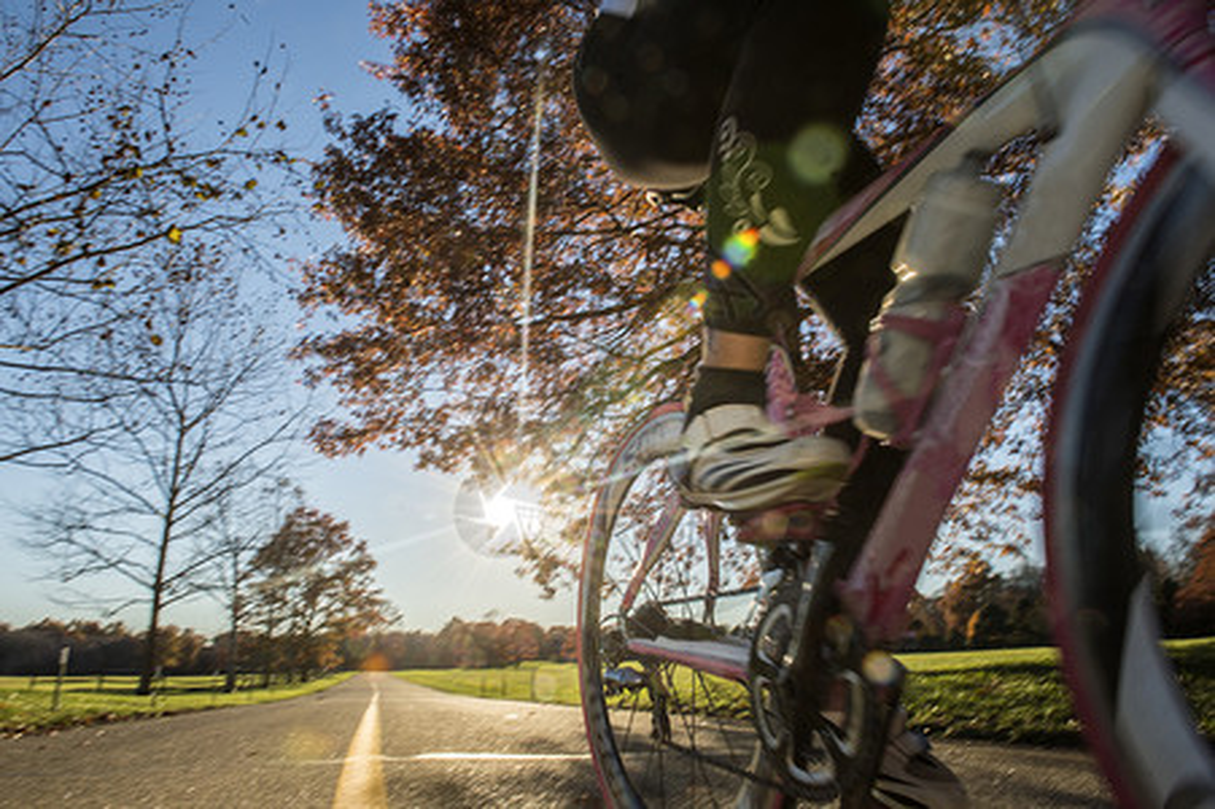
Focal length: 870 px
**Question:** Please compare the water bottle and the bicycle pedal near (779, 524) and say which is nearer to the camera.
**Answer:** The water bottle

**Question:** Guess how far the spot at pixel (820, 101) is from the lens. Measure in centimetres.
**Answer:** About 73.6 centimetres

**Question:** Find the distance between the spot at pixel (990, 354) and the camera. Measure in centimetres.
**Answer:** About 55.8 centimetres

